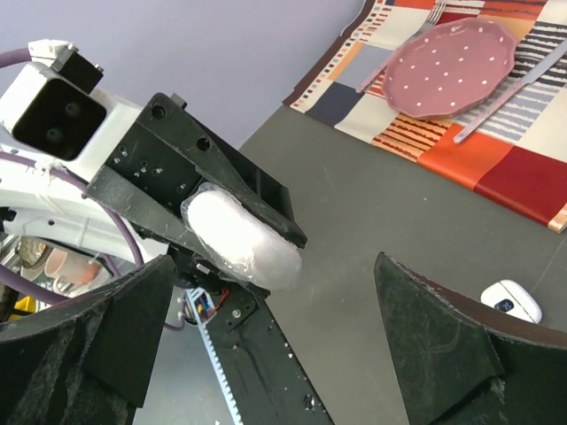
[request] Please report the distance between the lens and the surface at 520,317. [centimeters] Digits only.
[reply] 35.5
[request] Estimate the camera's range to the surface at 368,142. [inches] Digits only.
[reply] 23.1
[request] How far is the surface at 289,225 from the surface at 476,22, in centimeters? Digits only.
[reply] 58.6
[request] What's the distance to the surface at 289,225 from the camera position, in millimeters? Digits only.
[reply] 168
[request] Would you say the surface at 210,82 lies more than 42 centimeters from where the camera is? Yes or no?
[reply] Yes.
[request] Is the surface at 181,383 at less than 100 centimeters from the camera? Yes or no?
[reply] Yes.
